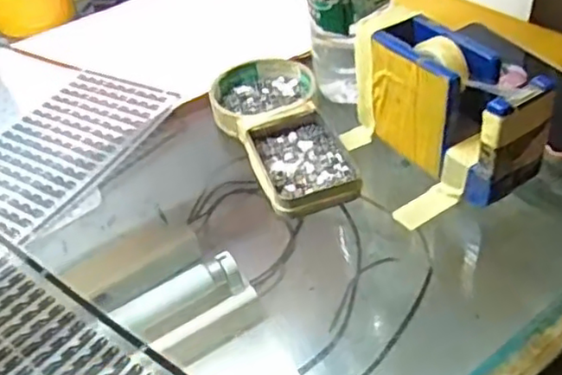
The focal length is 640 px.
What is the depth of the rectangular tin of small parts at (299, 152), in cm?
44.4
